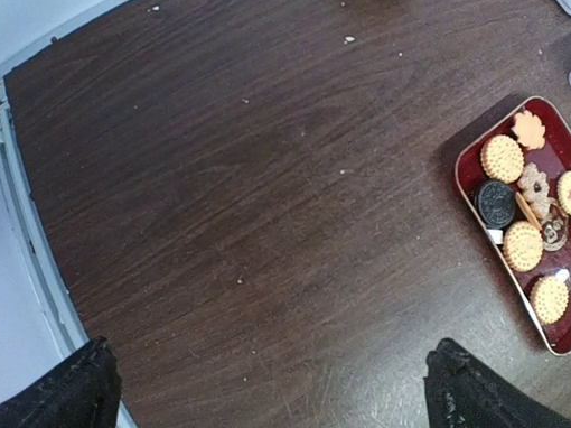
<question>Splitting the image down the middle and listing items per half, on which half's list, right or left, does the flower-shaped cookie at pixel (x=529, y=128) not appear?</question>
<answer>left</answer>
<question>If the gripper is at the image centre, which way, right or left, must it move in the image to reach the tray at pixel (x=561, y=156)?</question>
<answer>right</answer>
